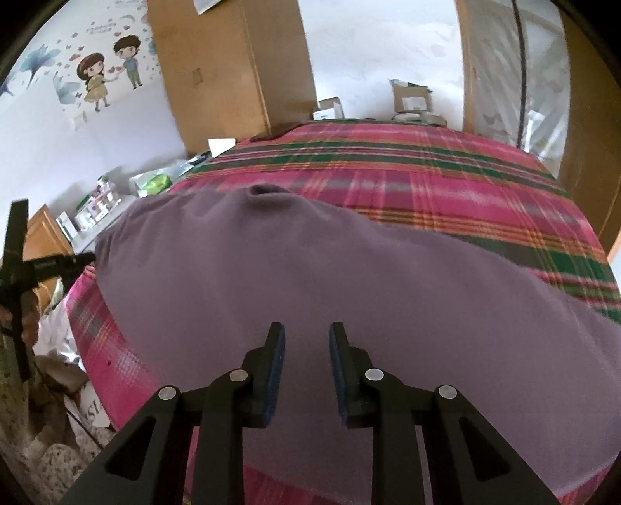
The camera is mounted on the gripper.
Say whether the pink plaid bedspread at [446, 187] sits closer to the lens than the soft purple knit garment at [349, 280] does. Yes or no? no
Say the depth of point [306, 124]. 58.5 cm
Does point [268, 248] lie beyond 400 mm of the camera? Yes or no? no
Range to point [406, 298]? 13.9 cm
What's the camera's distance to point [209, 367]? 13.0 cm
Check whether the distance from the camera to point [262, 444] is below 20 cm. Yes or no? yes
